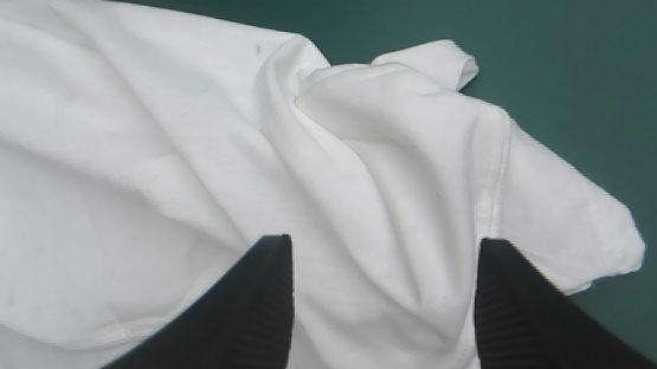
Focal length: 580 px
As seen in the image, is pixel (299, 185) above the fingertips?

Yes.

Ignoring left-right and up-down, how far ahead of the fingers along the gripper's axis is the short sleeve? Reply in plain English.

12.0 cm from the fingertips.

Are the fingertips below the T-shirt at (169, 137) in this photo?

Yes.

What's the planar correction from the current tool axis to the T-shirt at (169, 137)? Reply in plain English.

Go 10.0 cm left and 3.0 cm down.

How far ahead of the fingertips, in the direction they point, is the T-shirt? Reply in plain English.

15.3 cm in the pointing direction.

